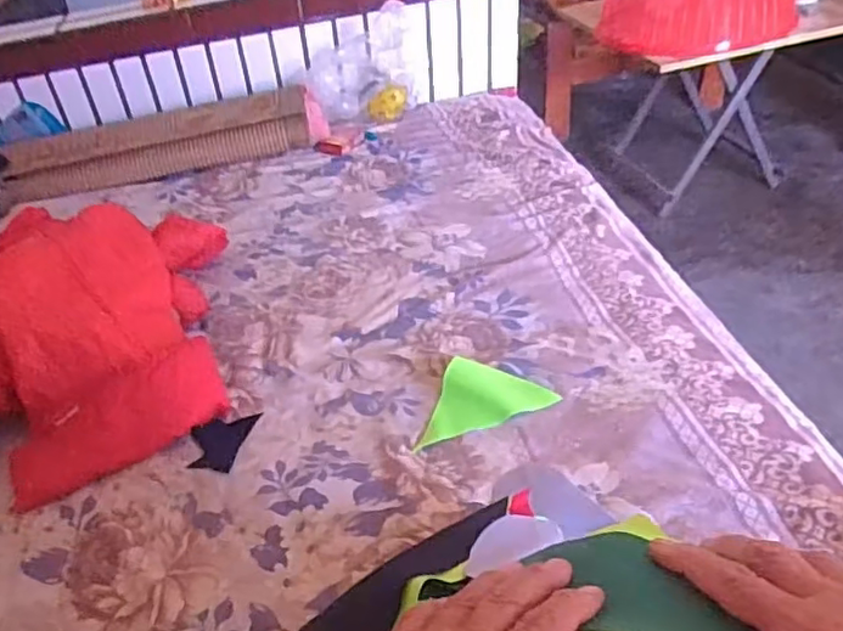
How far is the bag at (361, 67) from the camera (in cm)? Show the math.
Opposite edges: (308, 90), (411, 21)
Actual span ≈ 25.1 cm
Span in the image = sqrt((411 - 308)^2 + (90 - 21)^2) = 124 px
Focal length ≈ 720 px
Distance from the camera = focal length * actual span / span in the image = 720 * 25.1 / 124 = 145.7 cm
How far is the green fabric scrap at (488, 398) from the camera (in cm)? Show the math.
Opposite edges: (417, 441), (561, 396)
Actual span ≈ 18.2 cm
Span in the image = sqrt((561 - 417)^2 + (441 - 396)^2) = 151 px
Distance from the camera = focal length * actual span / span in the image = 720 * 18.2 / 151 = 86.8 cm
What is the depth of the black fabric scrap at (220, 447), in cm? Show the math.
Opposite edges: (188, 466), (261, 413)
Actual span ≈ 11.1 cm
Span in the image = sqrt((261 - 188)^2 + (466 - 413)^2) = 90 px
Distance from the camera = focal length * actual span / span in the image = 720 * 11.1 / 90 = 88.8 cm
